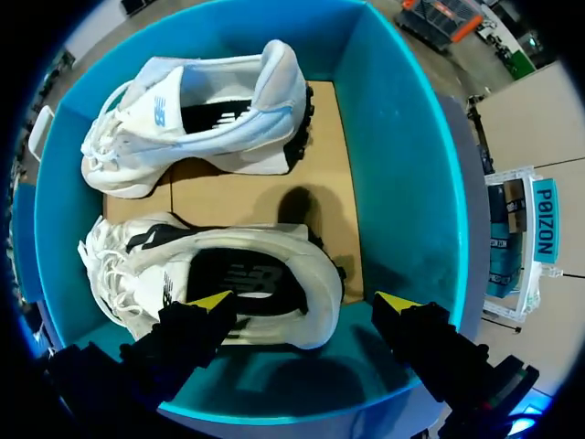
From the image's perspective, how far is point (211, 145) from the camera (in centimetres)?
10.9

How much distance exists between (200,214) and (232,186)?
0.155ft

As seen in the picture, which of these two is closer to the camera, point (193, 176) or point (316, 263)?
point (316, 263)

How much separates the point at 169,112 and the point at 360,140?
0.167 metres

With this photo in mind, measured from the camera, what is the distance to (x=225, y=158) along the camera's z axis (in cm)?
15.9

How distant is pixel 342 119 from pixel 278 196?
12.0 centimetres

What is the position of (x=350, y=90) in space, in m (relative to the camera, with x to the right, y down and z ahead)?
(0.048, -0.143, 0.164)

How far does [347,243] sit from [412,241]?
0.093m

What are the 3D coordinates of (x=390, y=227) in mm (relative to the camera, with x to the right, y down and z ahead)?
(69, 2, 146)

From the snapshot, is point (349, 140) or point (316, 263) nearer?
point (316, 263)

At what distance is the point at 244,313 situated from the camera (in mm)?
139

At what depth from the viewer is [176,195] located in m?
0.182

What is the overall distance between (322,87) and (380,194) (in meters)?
0.165

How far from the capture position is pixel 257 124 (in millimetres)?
107

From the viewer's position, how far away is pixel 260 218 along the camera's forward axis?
195 mm

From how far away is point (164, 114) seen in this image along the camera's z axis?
0.086 m

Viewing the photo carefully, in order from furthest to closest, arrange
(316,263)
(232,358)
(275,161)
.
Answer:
(275,161) > (232,358) > (316,263)

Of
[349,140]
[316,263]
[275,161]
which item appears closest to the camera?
[316,263]

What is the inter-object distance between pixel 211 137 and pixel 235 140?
1.6 centimetres

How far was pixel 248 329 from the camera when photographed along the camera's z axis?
0.110 metres

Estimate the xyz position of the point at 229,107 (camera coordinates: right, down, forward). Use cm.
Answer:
(-7.2, -11.3, 14.9)

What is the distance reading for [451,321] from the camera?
0.257 ft

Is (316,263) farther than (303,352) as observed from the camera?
No
